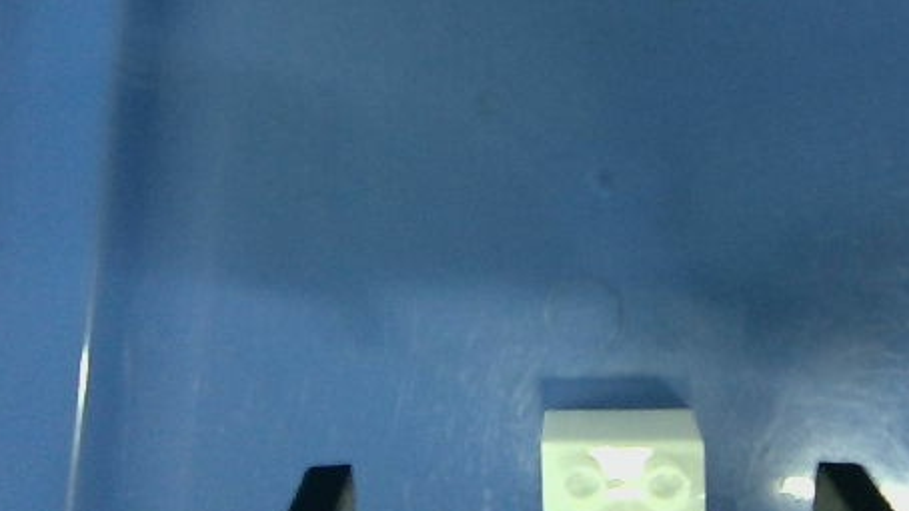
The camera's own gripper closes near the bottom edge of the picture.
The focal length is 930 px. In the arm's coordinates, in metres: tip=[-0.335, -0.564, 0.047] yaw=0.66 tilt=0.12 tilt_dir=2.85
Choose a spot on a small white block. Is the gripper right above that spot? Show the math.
Small white block: at (623, 501)
Going straight down, the gripper lands at: (590, 441)
Error right in the image ≈ 0.007 m
Error up in the image ≈ -0.012 m
Image right, in the arm's axes = (cos(yaw), sin(yaw)) = (cos(0.66), sin(0.66)) = (0.790, 0.613)
Image up, in the arm's axes = (-sin(yaw), cos(yaw)) = (-0.613, 0.790)
Move = error right · image right + error up · image up = 0.007 · (0.790, 0.613) + (-0.012) · (-0.613, 0.790) = (0.013, -0.005) m
Goal = tip + move = (-0.335, -0.564) + (0.013, -0.005) = (-0.322, -0.569) m
Distance to move = √(0.013² + (-0.005)²) = 0.014 m
Lined up (within 0.02 m)? 0.014 < 0.02, so yes
